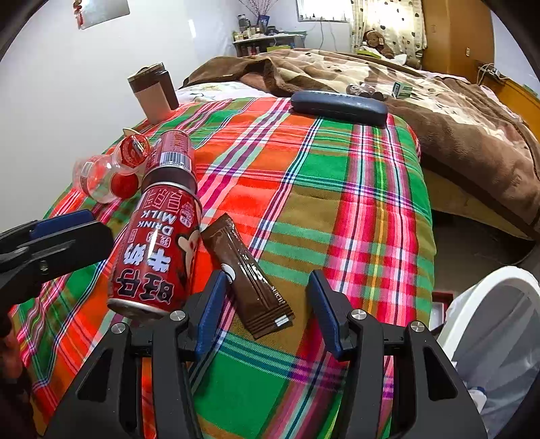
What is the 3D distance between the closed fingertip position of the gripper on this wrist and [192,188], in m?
0.09

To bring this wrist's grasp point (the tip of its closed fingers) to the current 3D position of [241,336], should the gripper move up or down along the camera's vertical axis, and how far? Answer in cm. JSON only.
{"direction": "down", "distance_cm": 2.8}

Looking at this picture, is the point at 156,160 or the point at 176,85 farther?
the point at 176,85

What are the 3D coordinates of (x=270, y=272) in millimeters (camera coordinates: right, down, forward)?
(3, 30, 130)

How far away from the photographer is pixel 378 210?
0.14 meters

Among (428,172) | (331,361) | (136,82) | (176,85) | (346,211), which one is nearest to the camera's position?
(331,361)

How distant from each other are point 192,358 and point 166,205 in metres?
0.09

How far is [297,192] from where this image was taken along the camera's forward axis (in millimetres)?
170

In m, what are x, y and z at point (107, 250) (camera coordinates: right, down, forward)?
(-0.074, 0.012, 0.076)

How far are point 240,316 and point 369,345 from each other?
76mm

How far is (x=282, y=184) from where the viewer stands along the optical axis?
7.05 inches

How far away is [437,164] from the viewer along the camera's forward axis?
375 mm

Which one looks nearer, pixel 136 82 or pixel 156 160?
pixel 156 160

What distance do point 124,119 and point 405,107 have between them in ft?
4.79

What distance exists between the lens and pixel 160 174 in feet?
0.46

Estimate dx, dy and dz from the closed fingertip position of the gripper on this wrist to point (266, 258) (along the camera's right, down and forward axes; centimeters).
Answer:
(0.0, -1.4, 0.7)

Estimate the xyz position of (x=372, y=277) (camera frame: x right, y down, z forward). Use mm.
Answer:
(67, 33, 114)

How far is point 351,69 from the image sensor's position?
2.346ft

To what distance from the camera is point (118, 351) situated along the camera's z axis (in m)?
0.05

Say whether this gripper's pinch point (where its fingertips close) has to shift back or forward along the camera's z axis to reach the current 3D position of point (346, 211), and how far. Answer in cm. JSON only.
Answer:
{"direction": "forward", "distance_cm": 1.9}

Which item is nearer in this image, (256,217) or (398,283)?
(398,283)

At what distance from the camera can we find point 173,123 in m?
0.34

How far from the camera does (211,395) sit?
0.08 m

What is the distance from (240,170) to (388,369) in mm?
203

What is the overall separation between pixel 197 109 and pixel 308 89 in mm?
370

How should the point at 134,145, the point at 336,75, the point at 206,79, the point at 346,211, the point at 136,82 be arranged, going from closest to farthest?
1. the point at 346,211
2. the point at 134,145
3. the point at 136,82
4. the point at 336,75
5. the point at 206,79

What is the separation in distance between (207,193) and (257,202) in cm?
5.2
